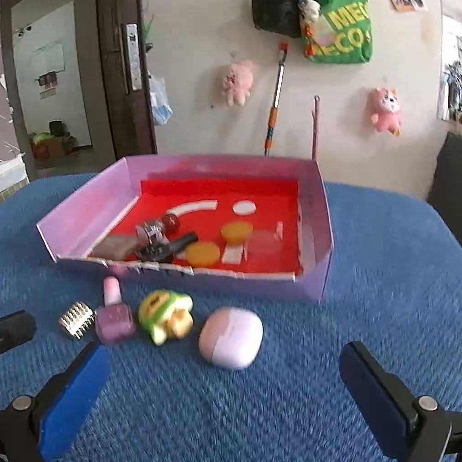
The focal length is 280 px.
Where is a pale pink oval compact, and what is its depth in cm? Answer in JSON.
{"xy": [231, 335], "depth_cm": 20.5}
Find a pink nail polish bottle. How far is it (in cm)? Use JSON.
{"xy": [113, 321], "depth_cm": 22.6}
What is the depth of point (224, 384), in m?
0.20
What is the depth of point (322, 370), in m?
0.20
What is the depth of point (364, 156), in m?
1.26
